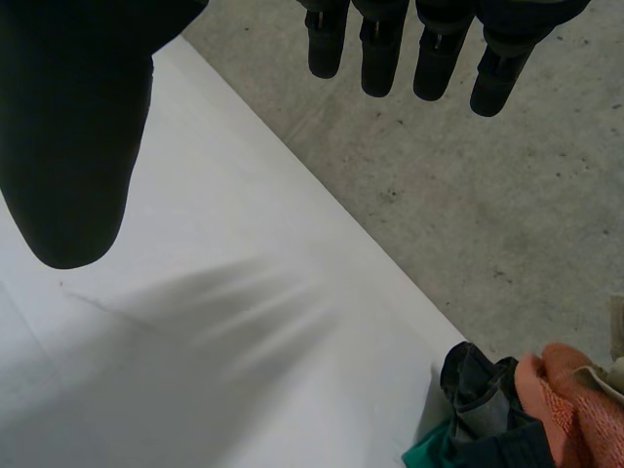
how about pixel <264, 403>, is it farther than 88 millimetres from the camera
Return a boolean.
True
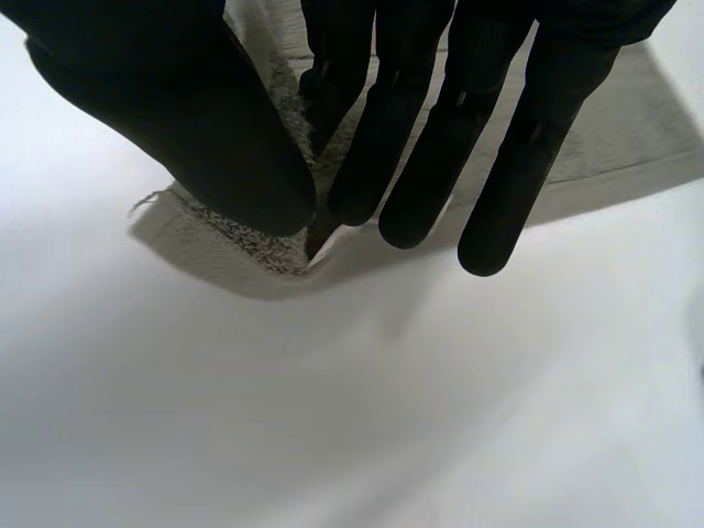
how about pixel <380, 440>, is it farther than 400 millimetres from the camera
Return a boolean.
False
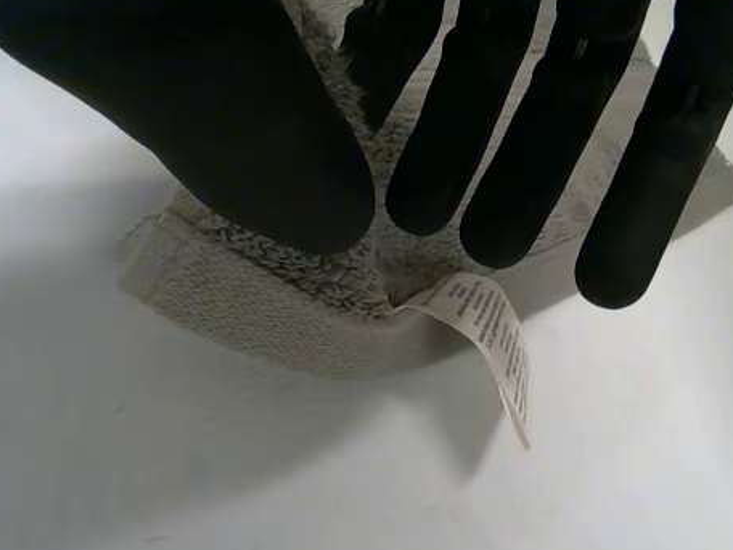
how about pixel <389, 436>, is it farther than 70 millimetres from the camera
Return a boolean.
True
